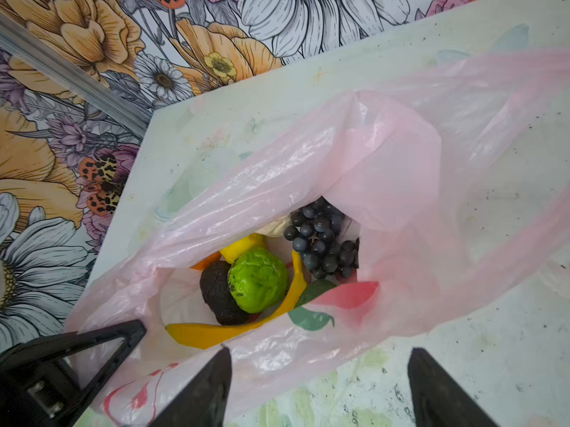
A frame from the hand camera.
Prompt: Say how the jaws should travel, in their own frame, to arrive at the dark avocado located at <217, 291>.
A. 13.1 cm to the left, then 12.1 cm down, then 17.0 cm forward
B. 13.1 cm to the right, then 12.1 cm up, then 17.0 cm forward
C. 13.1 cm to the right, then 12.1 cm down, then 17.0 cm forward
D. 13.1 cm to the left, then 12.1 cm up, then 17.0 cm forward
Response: A.

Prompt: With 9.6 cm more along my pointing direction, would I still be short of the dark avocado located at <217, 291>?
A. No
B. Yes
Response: B.

